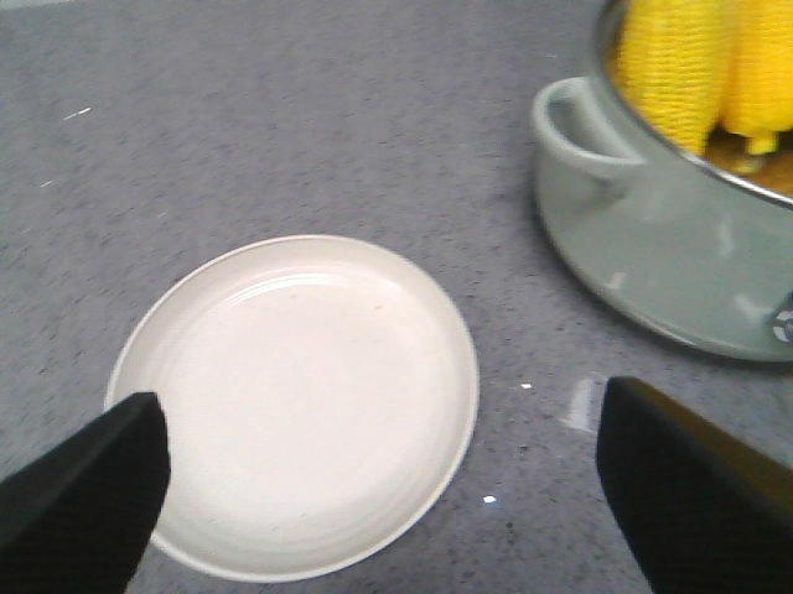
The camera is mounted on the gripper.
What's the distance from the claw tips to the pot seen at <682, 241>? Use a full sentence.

The Euclidean distance from the gripper fingertips to the pot seen at <682, 241> is 24.3 centimeters.

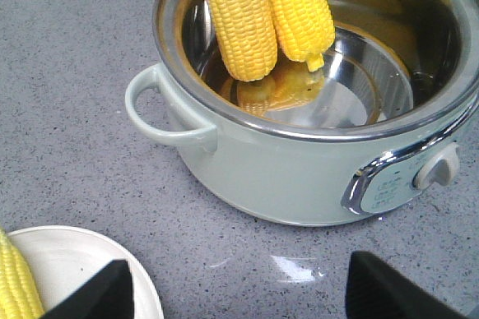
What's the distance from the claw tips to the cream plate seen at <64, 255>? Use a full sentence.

The Euclidean distance from the gripper fingertips to the cream plate seen at <64, 255> is 25.5 centimeters.

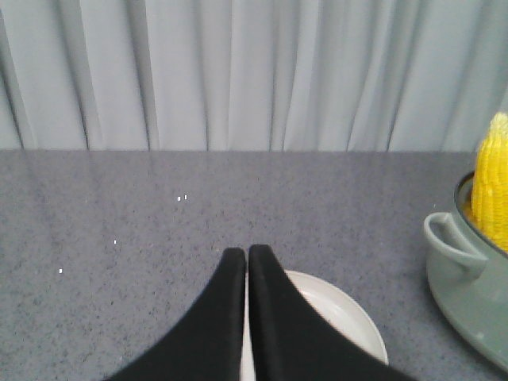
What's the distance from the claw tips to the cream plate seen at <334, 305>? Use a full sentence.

The Euclidean distance from the gripper fingertips to the cream plate seen at <334, 305> is 35.4 centimeters.

